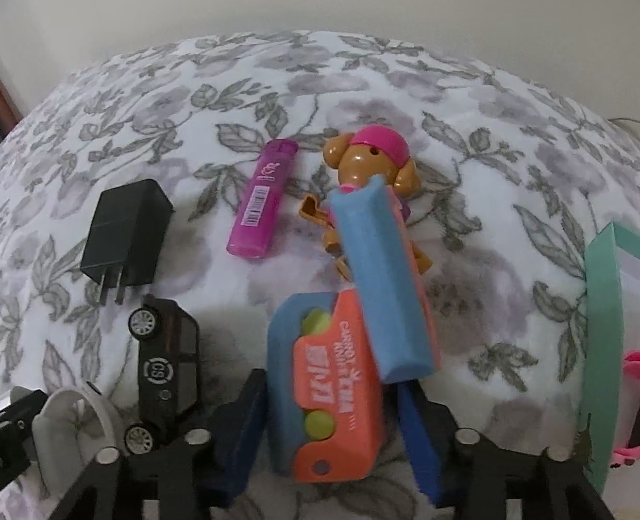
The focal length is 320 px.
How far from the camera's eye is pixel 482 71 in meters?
0.256

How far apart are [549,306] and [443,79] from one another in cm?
21.9

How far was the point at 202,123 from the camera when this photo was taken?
22.3 cm

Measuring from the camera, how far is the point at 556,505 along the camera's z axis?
0.127 feet

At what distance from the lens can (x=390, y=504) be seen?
0.093 metres

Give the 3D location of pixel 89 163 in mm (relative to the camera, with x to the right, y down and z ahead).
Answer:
(-208, -94, 223)

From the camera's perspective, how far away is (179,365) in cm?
10.2

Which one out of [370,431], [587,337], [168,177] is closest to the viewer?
[370,431]

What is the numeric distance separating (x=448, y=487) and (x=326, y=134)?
201 millimetres

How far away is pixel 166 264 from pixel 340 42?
298 mm

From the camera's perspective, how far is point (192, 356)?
10.8 cm

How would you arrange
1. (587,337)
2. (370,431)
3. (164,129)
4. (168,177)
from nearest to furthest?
(370,431)
(587,337)
(168,177)
(164,129)

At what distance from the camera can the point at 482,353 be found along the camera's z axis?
0.398ft

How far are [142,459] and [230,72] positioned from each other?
1.061 ft

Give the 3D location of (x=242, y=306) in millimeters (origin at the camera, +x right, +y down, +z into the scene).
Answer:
(-35, 21, 141)

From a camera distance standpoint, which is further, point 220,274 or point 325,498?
point 220,274

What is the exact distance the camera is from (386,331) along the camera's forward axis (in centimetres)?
9.3

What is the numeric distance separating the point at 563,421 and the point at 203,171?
24.6 centimetres

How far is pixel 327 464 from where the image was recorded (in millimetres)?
89

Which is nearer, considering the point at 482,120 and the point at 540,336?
the point at 540,336

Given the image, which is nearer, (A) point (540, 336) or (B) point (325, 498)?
(B) point (325, 498)

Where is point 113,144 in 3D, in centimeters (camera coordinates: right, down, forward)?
(-18.7, -11.0, 23.1)

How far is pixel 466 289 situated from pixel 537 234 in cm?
6.5
